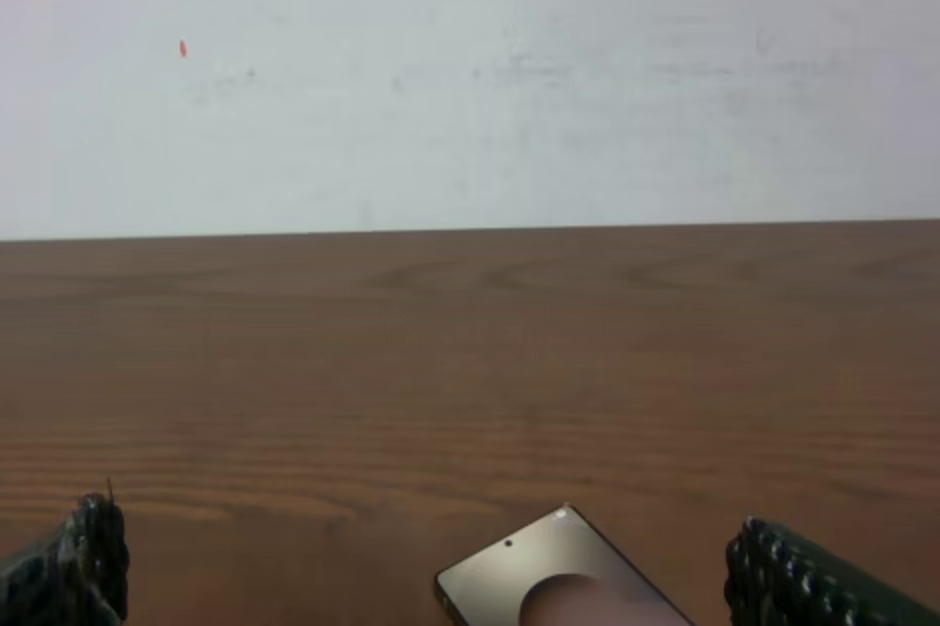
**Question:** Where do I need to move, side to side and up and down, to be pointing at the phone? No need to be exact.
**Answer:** Right: 2 inches, then down: 6 inches

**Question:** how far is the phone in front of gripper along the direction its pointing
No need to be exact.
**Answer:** 4 inches

